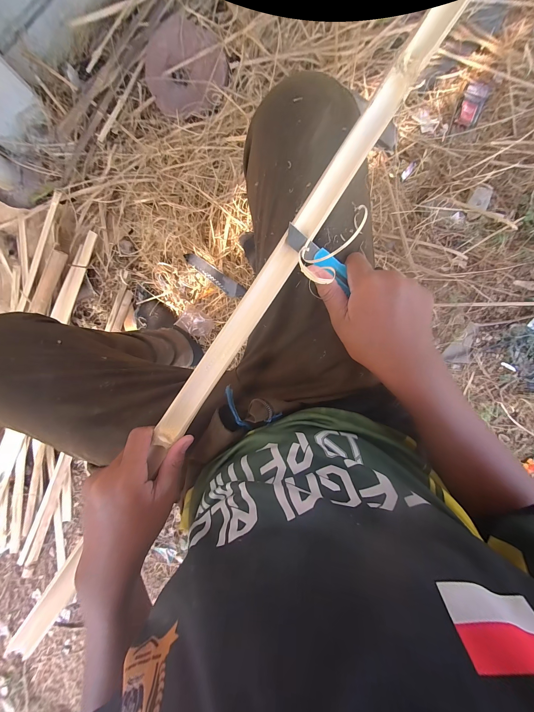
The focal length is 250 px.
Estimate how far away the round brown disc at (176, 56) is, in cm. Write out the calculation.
Opposite edges: (178, 12), (178, 118)
Physical size: about 26.6 cm
Size in the image = 118 - 12 = 106 px
Distance = focal length * physical size / size in the image = 250 * 26.6 / 106 = 62.7 cm
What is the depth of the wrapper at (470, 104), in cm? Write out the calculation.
Opposite edges: (481, 82), (462, 126)
Physical size: about 12.1 cm
Size in the image = sqrt((481 - 462)^2 + (126 - 82)^2) = 48 px
Distance = focal length * physical size / size in the image = 250 * 12.1 / 48 = 63.0 cm
